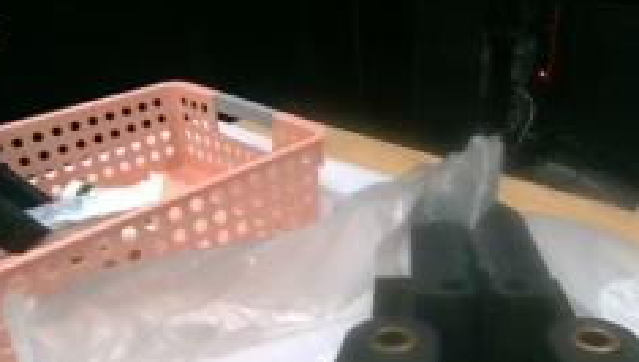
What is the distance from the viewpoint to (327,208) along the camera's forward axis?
50.2 centimetres

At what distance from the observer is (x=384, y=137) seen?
5.533 ft

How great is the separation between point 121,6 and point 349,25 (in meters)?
0.60

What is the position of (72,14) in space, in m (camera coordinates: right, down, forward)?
(-0.437, -0.295, 1.171)

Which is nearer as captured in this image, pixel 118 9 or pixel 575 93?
pixel 118 9

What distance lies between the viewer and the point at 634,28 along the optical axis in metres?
1.65

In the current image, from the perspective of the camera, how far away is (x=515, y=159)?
1966 millimetres

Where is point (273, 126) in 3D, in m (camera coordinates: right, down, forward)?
(-0.034, -0.042, 0.478)

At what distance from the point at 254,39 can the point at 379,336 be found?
1503 millimetres

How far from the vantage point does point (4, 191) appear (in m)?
0.38

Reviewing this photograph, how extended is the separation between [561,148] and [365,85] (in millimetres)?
787

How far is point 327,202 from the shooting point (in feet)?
1.68

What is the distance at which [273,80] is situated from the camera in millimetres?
1593

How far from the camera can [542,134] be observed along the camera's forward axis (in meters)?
1.99

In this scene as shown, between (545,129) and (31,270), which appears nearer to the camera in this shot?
(31,270)

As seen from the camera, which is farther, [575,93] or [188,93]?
[575,93]

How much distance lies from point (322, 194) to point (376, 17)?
1.12m

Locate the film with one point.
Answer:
(455, 181)
